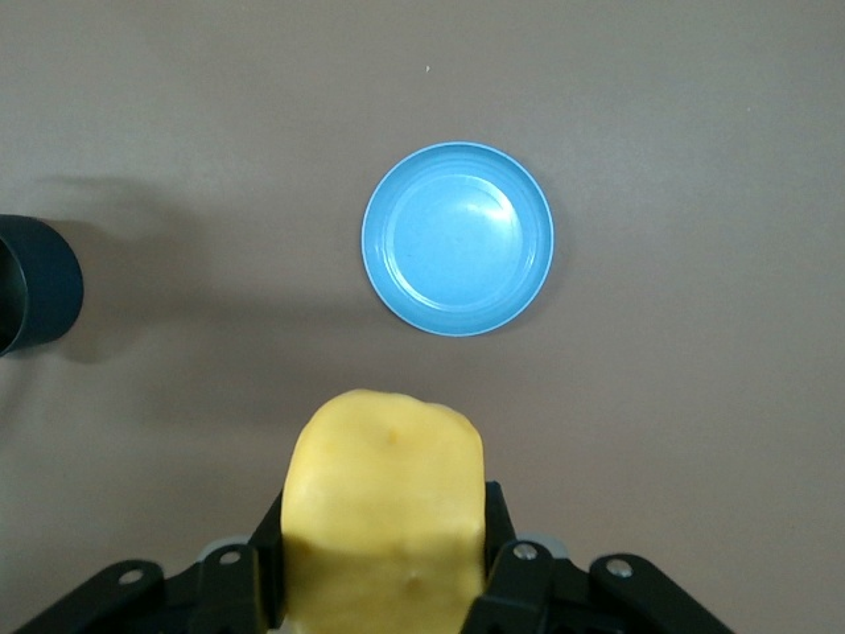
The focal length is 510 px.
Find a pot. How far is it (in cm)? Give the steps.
Position in the image: (34, 284)
Edges: (42, 222), (42, 344)
Apparent size = 344 - 222 = 122 px
True size: about 14.3 cm
Distance = focal length * true size / apparent size = 510 * 14.3 / 122 = 59.8 cm
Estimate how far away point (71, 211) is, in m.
0.60
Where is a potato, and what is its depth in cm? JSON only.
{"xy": [383, 510], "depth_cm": 12.4}
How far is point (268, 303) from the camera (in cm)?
58.7
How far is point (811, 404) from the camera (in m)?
0.52
